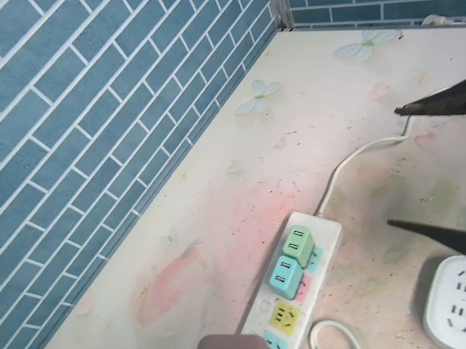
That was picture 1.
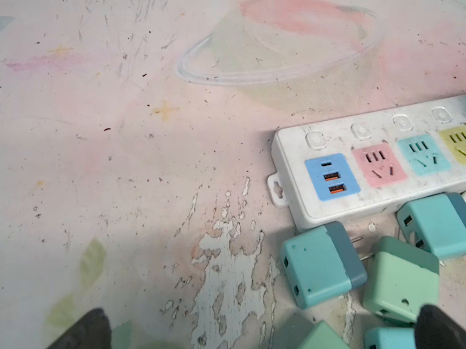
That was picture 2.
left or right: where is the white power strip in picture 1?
right

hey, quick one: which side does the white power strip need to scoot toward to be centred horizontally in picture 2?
left

